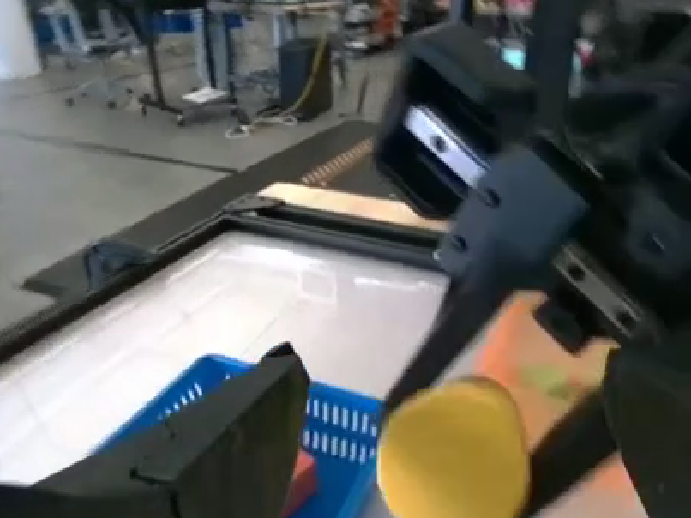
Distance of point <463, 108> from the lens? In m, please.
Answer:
0.18 m.
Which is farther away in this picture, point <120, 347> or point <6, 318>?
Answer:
Point <6, 318>.
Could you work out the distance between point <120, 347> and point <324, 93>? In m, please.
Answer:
4.46 m.
